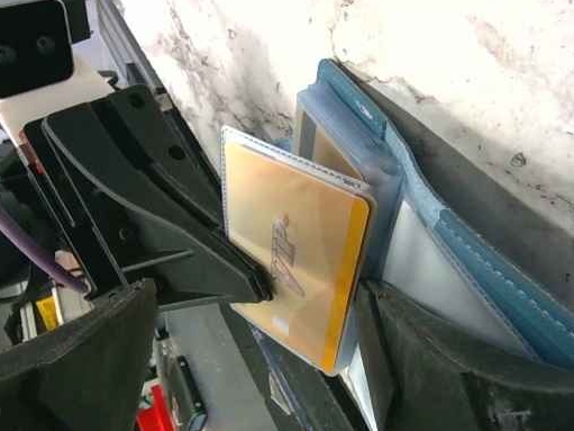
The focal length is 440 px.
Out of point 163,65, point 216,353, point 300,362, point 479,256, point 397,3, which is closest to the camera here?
point 479,256

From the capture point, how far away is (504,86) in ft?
0.381

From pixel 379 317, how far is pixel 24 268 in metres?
0.220

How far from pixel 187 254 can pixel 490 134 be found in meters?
0.120

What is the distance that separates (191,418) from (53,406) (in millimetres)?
651

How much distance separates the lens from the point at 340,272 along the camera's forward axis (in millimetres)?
141

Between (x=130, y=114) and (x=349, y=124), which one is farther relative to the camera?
(x=130, y=114)

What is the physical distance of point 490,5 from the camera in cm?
11.5

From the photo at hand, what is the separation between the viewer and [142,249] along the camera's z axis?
0.209 metres

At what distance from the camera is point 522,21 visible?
0.355ft

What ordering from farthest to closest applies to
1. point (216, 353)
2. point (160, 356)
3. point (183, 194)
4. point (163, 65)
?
1. point (160, 356)
2. point (216, 353)
3. point (163, 65)
4. point (183, 194)

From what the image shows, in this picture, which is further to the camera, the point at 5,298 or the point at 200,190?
the point at 5,298

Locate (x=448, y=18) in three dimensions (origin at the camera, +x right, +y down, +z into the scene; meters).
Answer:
(0.045, -0.055, 0.126)

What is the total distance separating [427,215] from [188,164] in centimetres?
11.9

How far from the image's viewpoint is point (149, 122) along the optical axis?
0.682 feet

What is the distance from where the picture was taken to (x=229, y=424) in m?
0.536

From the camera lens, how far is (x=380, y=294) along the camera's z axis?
12.5 cm

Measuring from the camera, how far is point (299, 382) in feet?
0.978

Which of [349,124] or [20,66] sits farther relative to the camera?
[20,66]

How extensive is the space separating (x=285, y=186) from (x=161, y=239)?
0.263 feet

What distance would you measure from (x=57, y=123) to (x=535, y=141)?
179 mm

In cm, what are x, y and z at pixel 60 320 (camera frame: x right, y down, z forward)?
(-110.3, 50.8, 207.7)

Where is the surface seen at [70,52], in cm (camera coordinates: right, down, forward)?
(-10.4, -7.8, 20.9)
